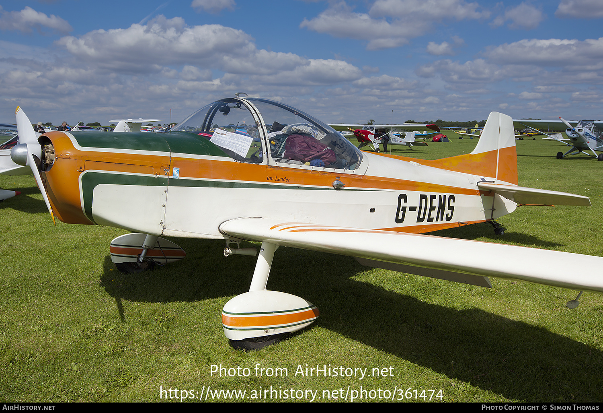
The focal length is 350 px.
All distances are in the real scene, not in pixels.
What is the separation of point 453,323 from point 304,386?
72.2 inches

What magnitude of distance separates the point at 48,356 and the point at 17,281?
2.06 meters

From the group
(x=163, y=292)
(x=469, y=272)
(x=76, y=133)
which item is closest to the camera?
(x=469, y=272)

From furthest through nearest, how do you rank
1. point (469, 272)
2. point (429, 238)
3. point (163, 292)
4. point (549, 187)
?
point (549, 187) > point (163, 292) > point (429, 238) > point (469, 272)

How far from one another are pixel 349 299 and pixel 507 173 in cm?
442

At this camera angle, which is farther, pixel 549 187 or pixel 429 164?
pixel 549 187

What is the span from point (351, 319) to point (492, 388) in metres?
1.40

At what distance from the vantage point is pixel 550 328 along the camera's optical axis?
11.8 ft

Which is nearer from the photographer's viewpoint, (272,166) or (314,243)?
(314,243)

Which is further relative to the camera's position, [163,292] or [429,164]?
[429,164]

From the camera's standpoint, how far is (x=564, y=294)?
4.33m

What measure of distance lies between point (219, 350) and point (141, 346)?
0.70 m

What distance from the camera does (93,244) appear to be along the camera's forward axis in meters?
6.06

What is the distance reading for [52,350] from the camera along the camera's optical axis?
3.05 meters

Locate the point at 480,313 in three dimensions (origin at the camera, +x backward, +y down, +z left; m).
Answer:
(-3.89, 1.19, -1.98)

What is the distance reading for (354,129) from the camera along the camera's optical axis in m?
31.3

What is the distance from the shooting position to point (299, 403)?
2.60m

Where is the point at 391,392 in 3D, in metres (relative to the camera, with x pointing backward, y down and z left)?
(-2.71, 1.44, -0.69)

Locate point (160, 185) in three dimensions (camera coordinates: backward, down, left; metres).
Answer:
(-3.35, -0.20, 1.34)

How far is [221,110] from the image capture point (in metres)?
4.04

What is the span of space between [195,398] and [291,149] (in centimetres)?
254

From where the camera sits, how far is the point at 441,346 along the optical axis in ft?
10.7

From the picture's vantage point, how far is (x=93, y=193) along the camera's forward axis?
10.3 feet
